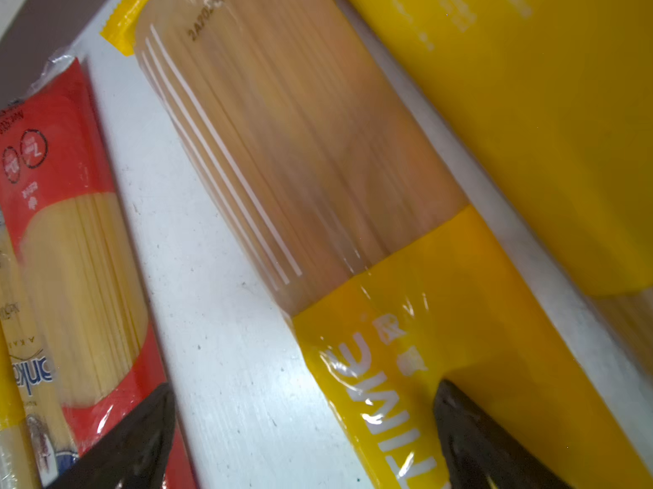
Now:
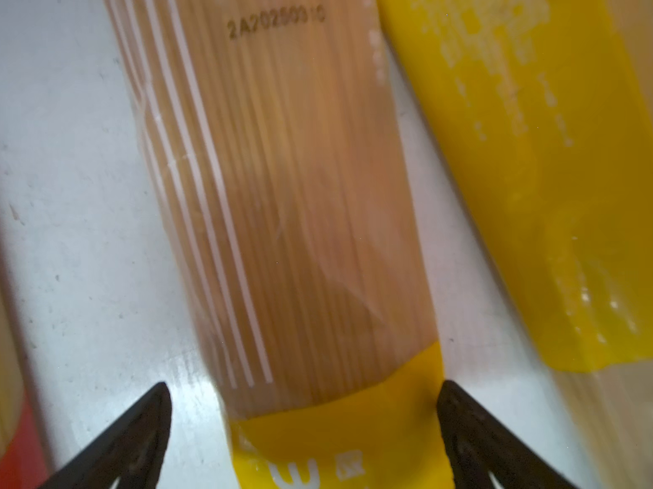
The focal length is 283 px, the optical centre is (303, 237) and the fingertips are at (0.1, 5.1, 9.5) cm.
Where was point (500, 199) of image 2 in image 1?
[466, 106]
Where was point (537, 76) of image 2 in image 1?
out of view
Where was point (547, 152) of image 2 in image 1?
[503, 35]
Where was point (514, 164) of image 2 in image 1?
[470, 62]
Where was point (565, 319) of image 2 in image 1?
[586, 232]
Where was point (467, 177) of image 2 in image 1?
[435, 94]
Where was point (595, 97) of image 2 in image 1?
out of view
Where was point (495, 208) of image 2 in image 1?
[468, 117]
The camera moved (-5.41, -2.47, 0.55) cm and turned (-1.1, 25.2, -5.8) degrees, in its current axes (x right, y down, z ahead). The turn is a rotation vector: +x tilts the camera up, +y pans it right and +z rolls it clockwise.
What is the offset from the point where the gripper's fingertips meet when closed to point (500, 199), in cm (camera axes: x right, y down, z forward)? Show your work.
Same point in image 1: (466, 106)
Lens distortion: small
Corrected for the turn = (466, 106) rotated by (1.1, -25.2, 5.8) degrees = (338, 127)
Shift in x = 338 - 500 = -162 px
Pixels from centre = 338 - 303 = 35 px
Depth = (focal length * move right - pixels from centre * move ahead) / shift = (283 * (-5.41) - 35 * 0.55) / (-162) = (-1531.03 - 19.25) / (-162) = -1550.28 / (-162) = 9.6 cm
Right of the camera = (x - centre x) * depth / focal length = (500 - 303) * 9.6 / 283 = 6.7 cm
Down from the camera = (y - centre y) * depth / focal length = (199 - 237) * 9.6 / 283 = -1.3 cm
From the fingertips = (right, down, depth) - fingertips = (6.7, -1.3, 9.6) - (0.1, 5.1, 9.5) = (6.6, -6.4, 0.1) cm
Between the fingers? no
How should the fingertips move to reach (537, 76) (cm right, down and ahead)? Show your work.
Same point in image 1: out of view, so can't triangulate
Depth by eye: about 8.4 cm
Right of the camera: about 7.0 cm
Down from the camera: about -4.5 cm
From the fingertips = (right, down, depth) - fingertips = (7.0, -4.5, 8.4) - (0.1, 5.1, 9.5) = (6.9, -9.6, -1.1) cm
Between the fingers? no
